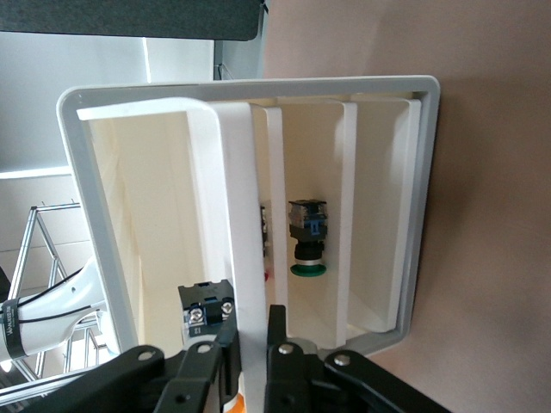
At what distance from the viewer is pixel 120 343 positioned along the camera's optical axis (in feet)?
0.830

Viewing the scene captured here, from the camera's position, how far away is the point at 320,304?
376 mm

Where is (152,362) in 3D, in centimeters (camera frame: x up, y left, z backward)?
(-5.0, 4.1, -10.8)

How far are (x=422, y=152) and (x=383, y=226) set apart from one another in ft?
0.304

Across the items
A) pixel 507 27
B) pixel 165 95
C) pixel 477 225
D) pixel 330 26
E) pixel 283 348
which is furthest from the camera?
pixel 330 26

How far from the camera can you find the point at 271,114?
247mm

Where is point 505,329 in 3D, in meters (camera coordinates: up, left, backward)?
(-0.096, -0.184, -0.267)

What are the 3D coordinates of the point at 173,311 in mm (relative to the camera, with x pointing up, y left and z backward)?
(-112, 117, -371)

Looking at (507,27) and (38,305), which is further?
(38,305)

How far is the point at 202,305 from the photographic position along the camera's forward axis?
7.56 inches

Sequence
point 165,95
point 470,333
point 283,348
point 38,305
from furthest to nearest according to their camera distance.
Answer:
point 38,305
point 470,333
point 165,95
point 283,348

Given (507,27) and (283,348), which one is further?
(507,27)

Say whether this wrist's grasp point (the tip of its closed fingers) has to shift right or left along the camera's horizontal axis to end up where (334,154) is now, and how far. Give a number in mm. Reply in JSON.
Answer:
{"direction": "right", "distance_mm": 61}

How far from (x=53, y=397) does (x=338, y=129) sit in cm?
25.8

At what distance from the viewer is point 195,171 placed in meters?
0.372

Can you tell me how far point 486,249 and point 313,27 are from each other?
38.8 centimetres

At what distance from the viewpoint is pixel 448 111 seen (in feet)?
0.954

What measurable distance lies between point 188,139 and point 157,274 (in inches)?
6.73

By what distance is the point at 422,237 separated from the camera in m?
0.340

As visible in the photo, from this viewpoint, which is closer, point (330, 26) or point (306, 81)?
point (306, 81)

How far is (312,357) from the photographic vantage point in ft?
0.400

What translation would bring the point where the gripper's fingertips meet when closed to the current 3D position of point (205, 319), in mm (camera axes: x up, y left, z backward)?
(0, 31, -26)

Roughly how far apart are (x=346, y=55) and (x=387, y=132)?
6.01 inches

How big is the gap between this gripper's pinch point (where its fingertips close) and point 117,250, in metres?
0.132

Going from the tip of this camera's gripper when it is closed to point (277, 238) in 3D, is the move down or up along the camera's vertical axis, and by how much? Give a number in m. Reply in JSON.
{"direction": "up", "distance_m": 0.038}

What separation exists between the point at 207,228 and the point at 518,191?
27.1cm

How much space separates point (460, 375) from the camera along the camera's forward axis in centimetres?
31.6
